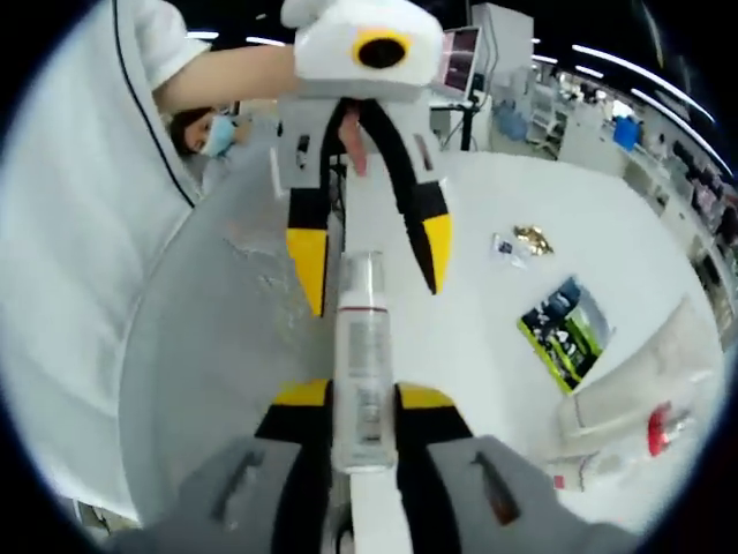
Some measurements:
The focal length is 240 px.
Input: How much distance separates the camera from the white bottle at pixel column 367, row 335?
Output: It's roughly 11.6 centimeters from the lens.
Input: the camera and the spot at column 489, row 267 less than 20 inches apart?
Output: Yes
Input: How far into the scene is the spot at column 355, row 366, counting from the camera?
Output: It's 10.8 centimeters away.
